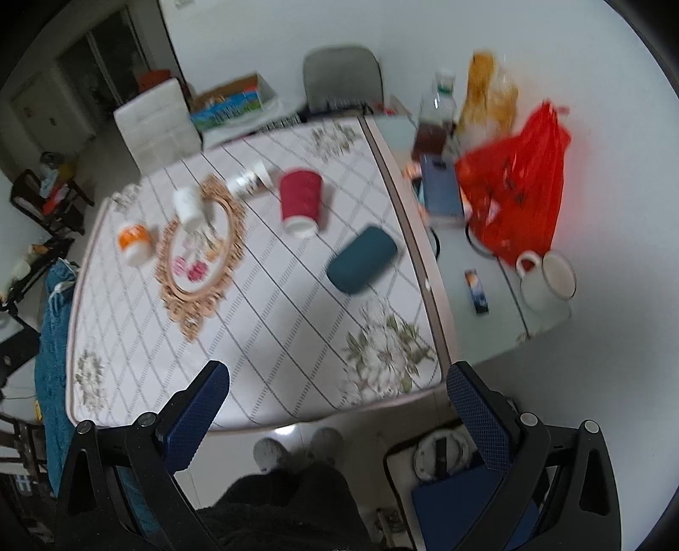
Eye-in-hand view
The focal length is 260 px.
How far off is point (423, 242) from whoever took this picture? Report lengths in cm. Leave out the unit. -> 46.8
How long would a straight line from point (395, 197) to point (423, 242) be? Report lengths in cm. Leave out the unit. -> 12.1
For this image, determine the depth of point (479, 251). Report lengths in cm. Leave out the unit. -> 46.7
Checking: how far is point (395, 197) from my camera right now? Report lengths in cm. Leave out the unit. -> 51.5
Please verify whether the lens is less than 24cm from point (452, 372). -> yes
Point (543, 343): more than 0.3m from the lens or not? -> yes
